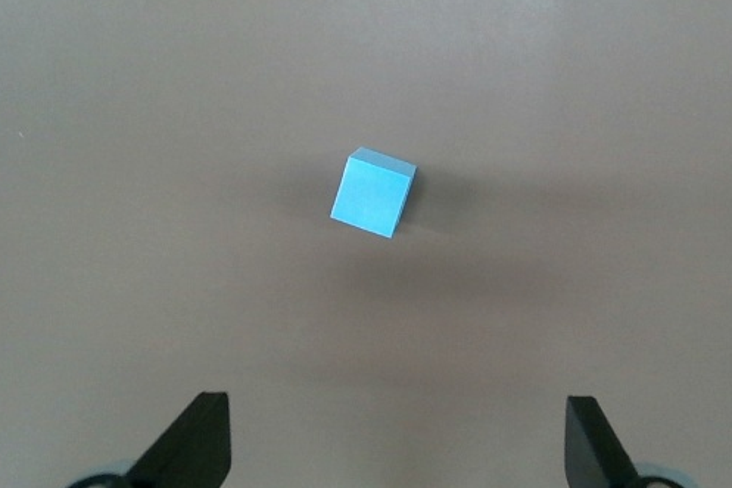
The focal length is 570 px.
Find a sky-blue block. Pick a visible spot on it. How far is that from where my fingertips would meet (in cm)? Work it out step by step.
Where the fingertips would meet: at (400, 406), depth ≈ 16.4 cm
Sky-blue block: at (377, 180), depth ≈ 51.1 cm
Forward = object depth - fingertip depth = 51.1 - 16.4 = 34.7 cm
Right of the fingertips ≈ -4.2 cm
Down from the fingertips ≈ -7.1 cm
Total distance = sqrt(forward^2 + right^2 + down^2) = sqrt(34.7^2 + (-4.2)^2 + (-7.1)^2) = 35.7 cm
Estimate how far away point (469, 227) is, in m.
0.576
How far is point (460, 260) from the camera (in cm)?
58.5
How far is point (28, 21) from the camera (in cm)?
54.7
